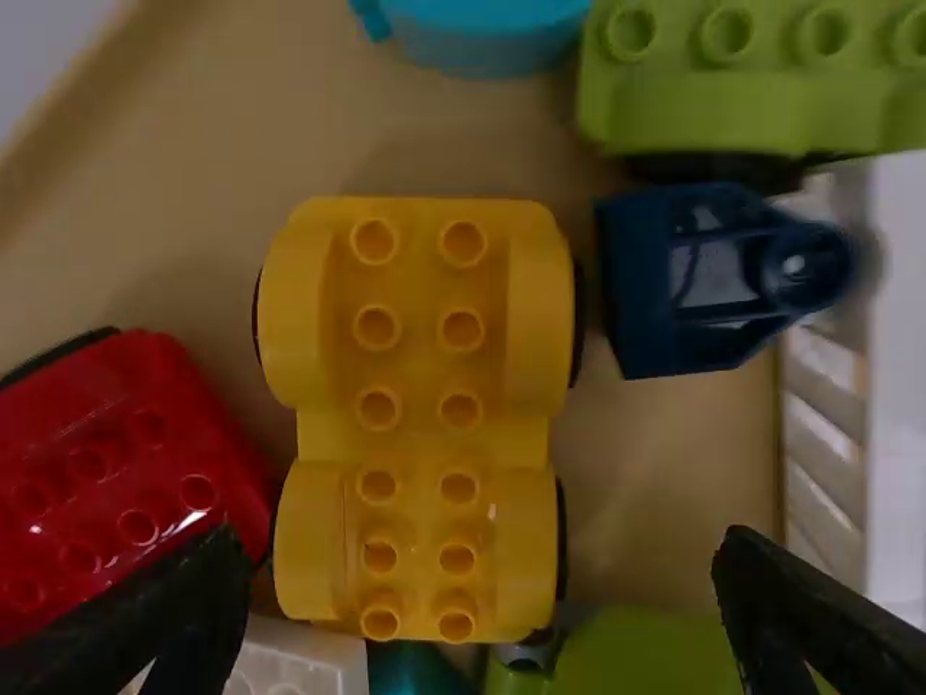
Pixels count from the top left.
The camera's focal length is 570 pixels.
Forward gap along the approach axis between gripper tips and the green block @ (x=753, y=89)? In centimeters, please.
3.9 centimeters
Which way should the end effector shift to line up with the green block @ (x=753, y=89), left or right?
right
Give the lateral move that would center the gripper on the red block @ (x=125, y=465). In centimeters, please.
left 7.5 centimeters
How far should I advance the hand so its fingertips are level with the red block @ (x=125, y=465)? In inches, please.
1.0 inches
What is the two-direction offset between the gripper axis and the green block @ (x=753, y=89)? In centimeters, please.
right 4.8 centimeters and up 7.1 centimeters
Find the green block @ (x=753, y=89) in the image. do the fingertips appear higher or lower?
lower
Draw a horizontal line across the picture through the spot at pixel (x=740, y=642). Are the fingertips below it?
no
